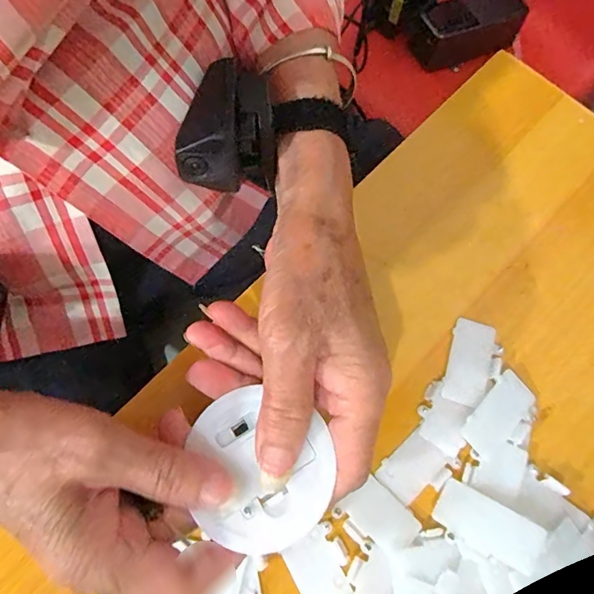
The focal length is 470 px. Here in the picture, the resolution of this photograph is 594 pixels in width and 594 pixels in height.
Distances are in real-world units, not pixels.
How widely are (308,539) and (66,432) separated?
0.430 ft

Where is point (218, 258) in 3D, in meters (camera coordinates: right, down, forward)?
(-0.054, -0.026, 0.323)

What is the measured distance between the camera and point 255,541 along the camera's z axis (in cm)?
19.4

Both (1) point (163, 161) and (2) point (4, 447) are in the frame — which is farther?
(1) point (163, 161)

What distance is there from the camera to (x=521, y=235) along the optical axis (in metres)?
0.293

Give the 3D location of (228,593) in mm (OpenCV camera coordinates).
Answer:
(-32, 141, 225)

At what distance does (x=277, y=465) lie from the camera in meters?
0.197

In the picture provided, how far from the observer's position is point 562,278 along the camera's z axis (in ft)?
0.934

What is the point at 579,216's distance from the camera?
0.972 ft

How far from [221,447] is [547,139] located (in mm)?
280

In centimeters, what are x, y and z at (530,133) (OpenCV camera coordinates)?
(15.4, -10.8, 31.2)

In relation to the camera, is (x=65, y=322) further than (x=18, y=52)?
Yes

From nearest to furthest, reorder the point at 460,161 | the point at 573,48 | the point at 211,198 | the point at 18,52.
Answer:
the point at 18,52 → the point at 211,198 → the point at 460,161 → the point at 573,48

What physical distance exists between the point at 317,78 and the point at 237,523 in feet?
0.681

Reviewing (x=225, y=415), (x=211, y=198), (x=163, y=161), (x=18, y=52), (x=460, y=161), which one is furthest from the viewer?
(x=460, y=161)

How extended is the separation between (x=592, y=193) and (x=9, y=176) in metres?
0.329

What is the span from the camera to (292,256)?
194mm

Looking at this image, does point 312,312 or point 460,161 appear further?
point 460,161

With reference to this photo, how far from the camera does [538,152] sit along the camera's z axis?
1.011 ft

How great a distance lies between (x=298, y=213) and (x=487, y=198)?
15.6 centimetres

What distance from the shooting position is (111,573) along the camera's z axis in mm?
171

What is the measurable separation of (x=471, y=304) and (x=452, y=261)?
0.093 feet

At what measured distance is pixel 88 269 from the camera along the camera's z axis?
260mm
